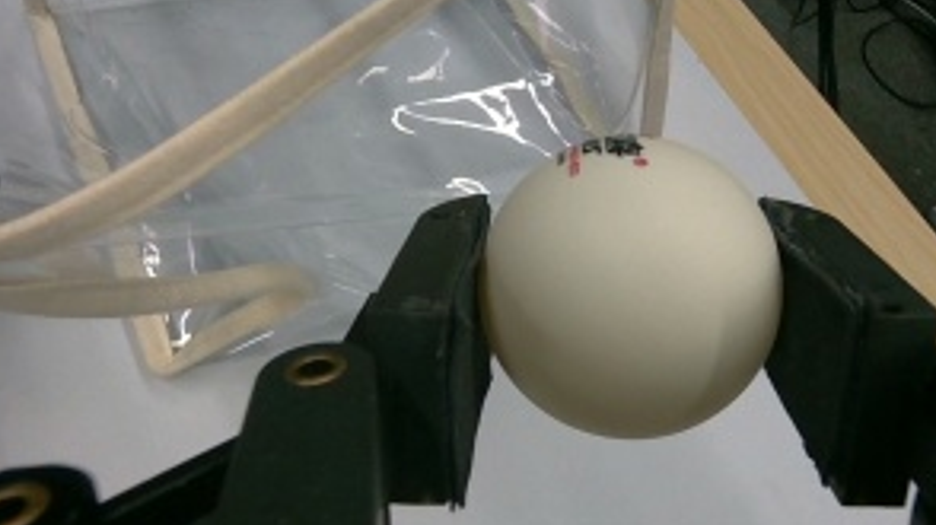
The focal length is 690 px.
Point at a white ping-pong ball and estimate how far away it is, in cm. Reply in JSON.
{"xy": [628, 268], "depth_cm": 8.0}
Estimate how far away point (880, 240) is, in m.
0.45
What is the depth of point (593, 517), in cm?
29.1
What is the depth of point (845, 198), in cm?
45.5
